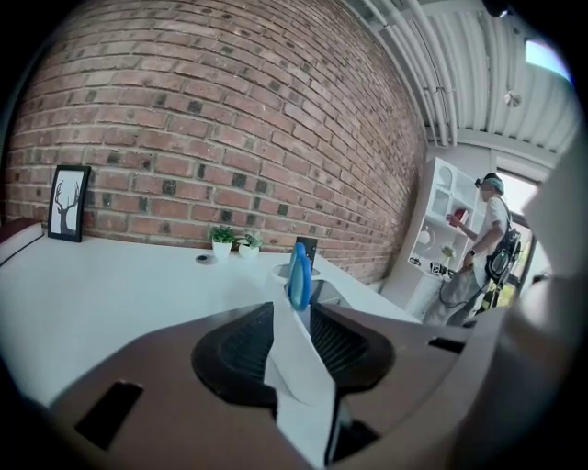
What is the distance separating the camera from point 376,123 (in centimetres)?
65.6

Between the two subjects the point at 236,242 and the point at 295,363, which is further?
the point at 236,242

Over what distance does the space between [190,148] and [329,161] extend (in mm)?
523

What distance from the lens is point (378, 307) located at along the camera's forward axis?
0.342m

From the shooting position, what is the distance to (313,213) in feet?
1.996

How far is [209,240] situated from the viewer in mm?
406

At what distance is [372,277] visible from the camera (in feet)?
4.574

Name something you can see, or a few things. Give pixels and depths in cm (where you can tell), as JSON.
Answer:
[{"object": "scissors", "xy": [299, 273], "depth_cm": 13.4}, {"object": "person", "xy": [492, 241]}]

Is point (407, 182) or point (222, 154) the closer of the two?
point (222, 154)

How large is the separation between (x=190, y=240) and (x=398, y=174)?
1502 millimetres

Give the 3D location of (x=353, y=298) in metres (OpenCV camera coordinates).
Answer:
(0.170, 0.184, 0.361)

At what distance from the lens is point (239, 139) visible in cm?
35.4

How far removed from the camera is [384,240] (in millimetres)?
1235

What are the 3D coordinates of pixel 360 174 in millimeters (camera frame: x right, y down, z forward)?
(379, -344, 710)

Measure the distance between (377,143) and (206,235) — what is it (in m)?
1.049

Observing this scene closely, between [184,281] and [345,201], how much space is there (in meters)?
0.745

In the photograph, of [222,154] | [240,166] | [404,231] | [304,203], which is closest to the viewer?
[222,154]

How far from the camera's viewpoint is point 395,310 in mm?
333
